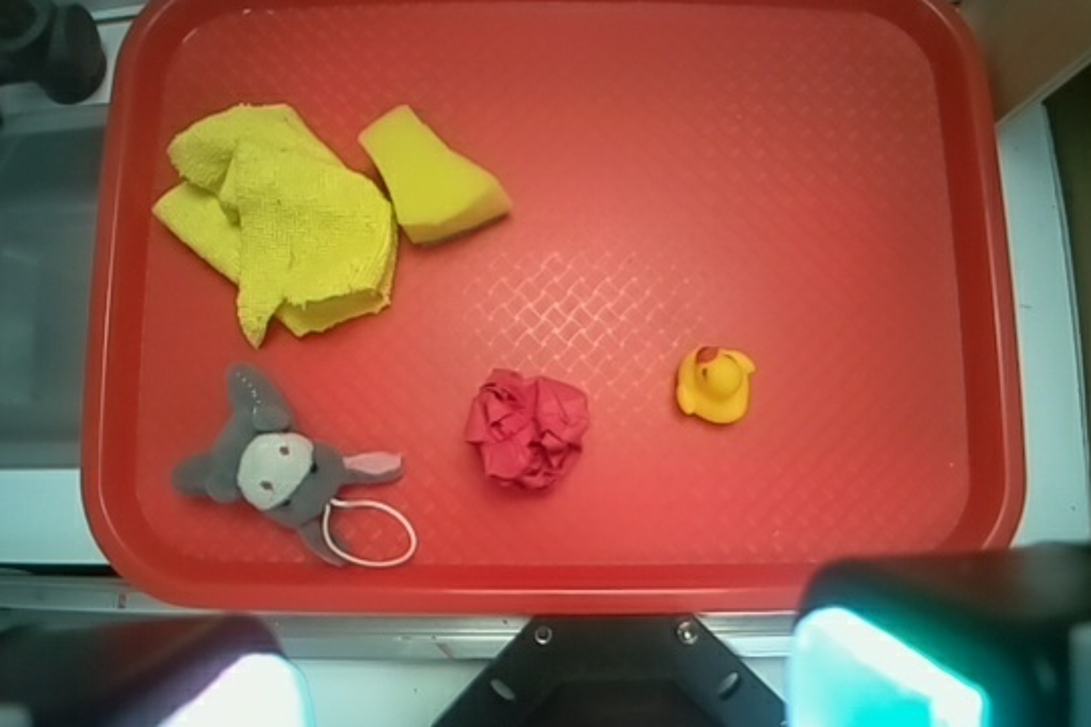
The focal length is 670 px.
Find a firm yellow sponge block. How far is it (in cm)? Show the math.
Position in the image: (435, 178)
Edge pixels: (403, 104), (463, 232)
Span in the image = √((463 − 403)² + (232 − 104)²) = 141 px
Physical span ≈ 5.7 cm
Depth = focal length × physical span ÷ span in the image = 670 × 5.7 ÷ 141 = 27.1 cm
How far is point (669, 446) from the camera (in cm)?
28.9
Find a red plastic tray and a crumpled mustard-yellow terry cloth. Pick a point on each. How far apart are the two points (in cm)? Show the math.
Red plastic tray: pixel (830, 174), depth ≈ 30.3 cm
Crumpled mustard-yellow terry cloth: pixel (280, 226), depth ≈ 26.5 cm
Offset across the image ≈ 24.2 cm
Depth offset = 30.3 − 26.5 = 3.8 cm
Total distance = √(offset across the image² + depth offset²) = √(24.2² + 3.8²) = 24.5 cm
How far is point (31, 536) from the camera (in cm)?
29.0
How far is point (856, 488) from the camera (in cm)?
29.0
